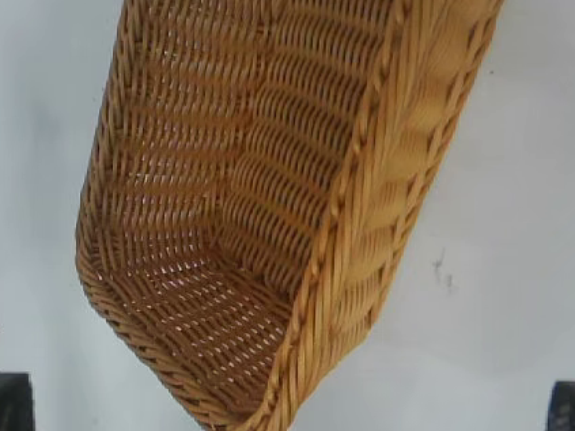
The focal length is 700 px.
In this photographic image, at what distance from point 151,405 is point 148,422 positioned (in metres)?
0.012

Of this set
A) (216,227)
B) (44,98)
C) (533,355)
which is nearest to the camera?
(533,355)

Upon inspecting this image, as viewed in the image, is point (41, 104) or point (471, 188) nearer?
point (471, 188)

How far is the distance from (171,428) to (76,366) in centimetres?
12.5

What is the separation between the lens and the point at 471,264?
29.5 centimetres

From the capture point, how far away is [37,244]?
57.7 cm

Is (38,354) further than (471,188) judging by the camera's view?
Yes

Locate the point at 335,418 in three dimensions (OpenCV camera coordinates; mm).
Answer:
(24, 101, 344)

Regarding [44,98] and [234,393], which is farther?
[44,98]

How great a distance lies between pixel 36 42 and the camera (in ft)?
1.911

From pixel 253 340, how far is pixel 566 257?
0.486 ft

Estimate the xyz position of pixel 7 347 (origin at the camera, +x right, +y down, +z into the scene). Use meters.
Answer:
(-0.246, 0.116, 0.615)

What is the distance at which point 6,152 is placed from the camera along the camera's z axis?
0.621 m

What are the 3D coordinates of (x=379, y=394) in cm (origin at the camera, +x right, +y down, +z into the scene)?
(4.3, 8.4, 32.5)

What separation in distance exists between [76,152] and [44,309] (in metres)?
0.135

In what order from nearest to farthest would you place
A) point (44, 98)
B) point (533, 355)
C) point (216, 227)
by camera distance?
point (533, 355) < point (216, 227) < point (44, 98)

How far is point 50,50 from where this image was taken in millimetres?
563

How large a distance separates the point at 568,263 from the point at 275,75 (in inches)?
7.13

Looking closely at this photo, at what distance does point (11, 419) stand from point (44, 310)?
1.596 feet

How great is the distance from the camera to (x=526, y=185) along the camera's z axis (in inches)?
11.03

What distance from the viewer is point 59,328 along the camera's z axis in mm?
550

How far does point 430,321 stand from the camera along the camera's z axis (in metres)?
0.308

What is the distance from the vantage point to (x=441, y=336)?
303mm
